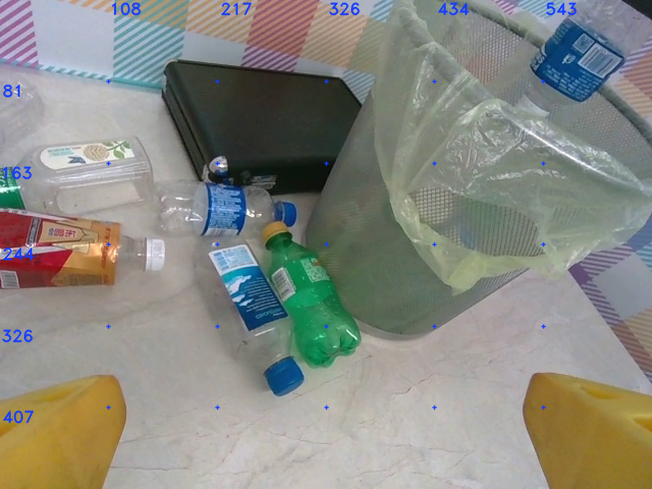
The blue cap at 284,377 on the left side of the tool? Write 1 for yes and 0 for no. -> 1
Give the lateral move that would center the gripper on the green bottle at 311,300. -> Left: 0.009 m
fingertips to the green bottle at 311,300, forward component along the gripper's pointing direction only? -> About 0.257 m
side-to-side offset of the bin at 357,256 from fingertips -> Right: 0.036 m
